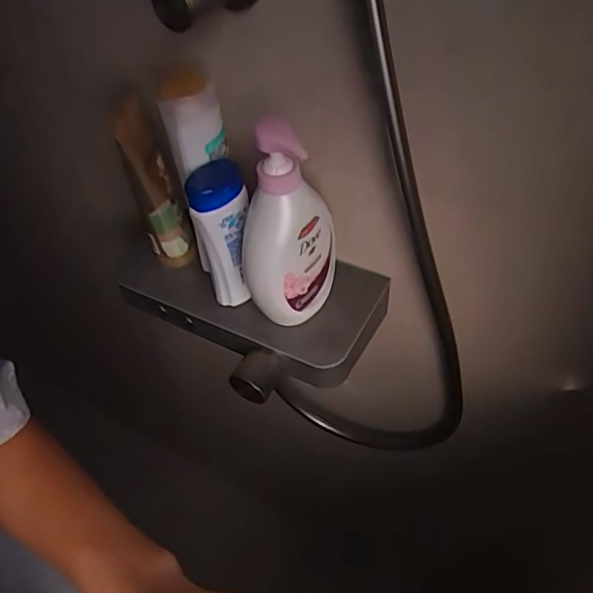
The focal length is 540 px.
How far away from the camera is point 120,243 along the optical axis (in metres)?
0.753

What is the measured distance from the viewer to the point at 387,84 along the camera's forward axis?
0.388 m

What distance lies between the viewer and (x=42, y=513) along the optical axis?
0.369 metres

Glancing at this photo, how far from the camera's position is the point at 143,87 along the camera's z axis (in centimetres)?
52.6

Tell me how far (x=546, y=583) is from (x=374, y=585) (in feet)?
0.791

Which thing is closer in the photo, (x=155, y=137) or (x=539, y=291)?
(x=539, y=291)

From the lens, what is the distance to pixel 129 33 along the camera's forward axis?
49.4cm

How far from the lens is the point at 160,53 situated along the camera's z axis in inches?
19.23

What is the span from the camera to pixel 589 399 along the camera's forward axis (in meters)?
0.572

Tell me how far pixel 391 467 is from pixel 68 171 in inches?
24.01

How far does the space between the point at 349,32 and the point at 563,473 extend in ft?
1.773

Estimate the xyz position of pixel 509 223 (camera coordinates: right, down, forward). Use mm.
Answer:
(165, -57, 421)

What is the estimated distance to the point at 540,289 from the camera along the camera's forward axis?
1.541ft

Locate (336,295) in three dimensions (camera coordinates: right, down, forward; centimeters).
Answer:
(4.3, -0.1, 58.8)

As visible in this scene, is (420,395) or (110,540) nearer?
(110,540)

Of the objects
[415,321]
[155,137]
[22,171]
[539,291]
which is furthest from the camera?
[22,171]

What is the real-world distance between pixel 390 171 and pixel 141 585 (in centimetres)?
36.6

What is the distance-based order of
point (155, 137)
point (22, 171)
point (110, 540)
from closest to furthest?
point (110, 540), point (155, 137), point (22, 171)

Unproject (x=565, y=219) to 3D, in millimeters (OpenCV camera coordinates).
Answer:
(201, -57, 408)

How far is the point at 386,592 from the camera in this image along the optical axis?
31.38 inches

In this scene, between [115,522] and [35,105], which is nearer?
[115,522]

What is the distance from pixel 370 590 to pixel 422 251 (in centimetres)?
56.2

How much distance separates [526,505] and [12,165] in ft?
2.597
